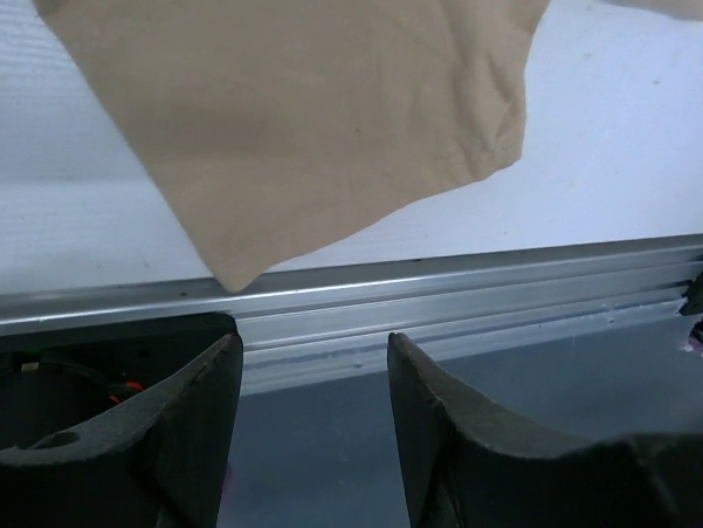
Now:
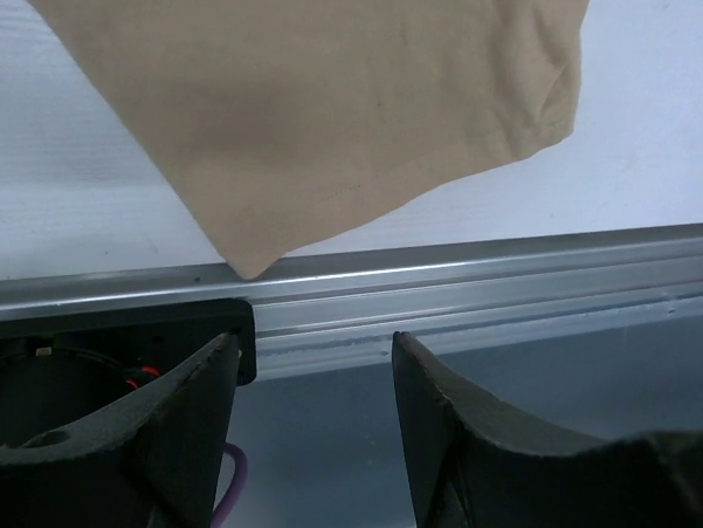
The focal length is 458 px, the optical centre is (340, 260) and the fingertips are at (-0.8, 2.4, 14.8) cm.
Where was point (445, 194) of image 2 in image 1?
[412, 212]
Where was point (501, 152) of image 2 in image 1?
[462, 173]
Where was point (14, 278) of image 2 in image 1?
[3, 293]
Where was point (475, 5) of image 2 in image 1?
[439, 48]
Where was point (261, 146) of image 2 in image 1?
[251, 166]
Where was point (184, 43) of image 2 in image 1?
[189, 74]
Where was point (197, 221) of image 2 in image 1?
[188, 236]
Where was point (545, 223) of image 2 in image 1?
[500, 239]
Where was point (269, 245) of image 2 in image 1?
[254, 259]
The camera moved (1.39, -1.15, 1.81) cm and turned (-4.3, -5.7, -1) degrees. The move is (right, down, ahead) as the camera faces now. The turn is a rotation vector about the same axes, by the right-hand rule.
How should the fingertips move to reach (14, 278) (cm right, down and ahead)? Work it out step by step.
Same point in image 1: (3, 293)
Lens distortion: small
With the camera's turn undone = (3, 293) rotated by (4.3, 5.7, 1) degrees = (69, 252)
Disparity in x = 69 − 14 = 55 px
Pixels from centre = 69 − 340 = -271 px
Depth = (focal length × move right − pixels from centre × move ahead) ÷ disparity = (458 × 1.39 − (-271) × 1.81) ÷ 55 = (636.62 − (-490.51)) ÷ 55 = 1127.13 ÷ 55 = 20.5 cm
Right of the camera ≈ -14.8 cm
Down from the camera ≈ 0.8 cm
Offset = (right, down, depth) − fingertips = (-14.8, 0.8, 20.5) − (-0.8, 2.4, 14.8) = (-14.0, -1.6, 5.7) cm
Would the fingertips close on that exact spot? no
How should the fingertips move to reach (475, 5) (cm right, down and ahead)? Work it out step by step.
Same point in image 1: (439, 48)
Lens distortion: small
With the camera's turn undone = (439, 48) rotated by (4.3, 5.7, 1) degrees = (497, 0)
Disparity in x = 497 − 475 = 22 px
Pixels from centre = 497 − 340 = 157 px
Depth = (focal length × move right − pixels from centre × move ahead) ÷ disparity = (458 × 1.39 − 157 × 1.81) ÷ 22 = (636.62 − 284.17) ÷ 22 = 352.45 ÷ 22 = 16.0 cm
Right of the camera = (x − centre x) × depth ÷ focal length = (475 − 340) × 16.0 ÷ 458 = 4.7 cm
Down from the camera = (y − centre y) × depth ÷ focal length = (5 − 260) × 16.0 ÷ 458 = -8.9 cm
Offset = (right, down, depth) − fingertips = (4.7, -8.9, 16.0) − (-0.8, 2.4, 14.8) = (5.5, -11.3, 1.2) cm
Would the fingertips close on that exact spot? no
